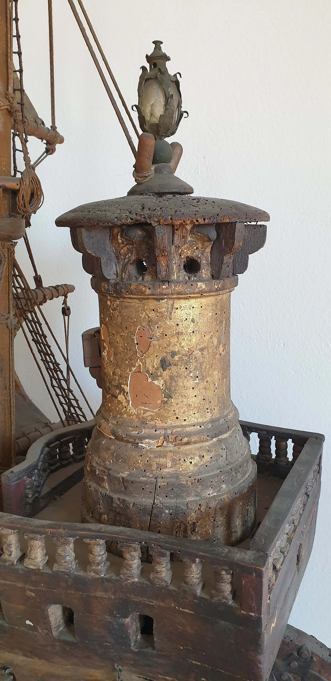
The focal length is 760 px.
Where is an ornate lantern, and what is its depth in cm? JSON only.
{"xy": [158, 97], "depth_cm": 75.2}
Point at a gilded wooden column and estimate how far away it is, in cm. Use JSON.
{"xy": [168, 360], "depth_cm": 73.9}
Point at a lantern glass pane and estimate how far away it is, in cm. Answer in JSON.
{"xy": [152, 101], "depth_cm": 75.5}
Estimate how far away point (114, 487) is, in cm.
76.4
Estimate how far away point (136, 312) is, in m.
0.742
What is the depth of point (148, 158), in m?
0.745
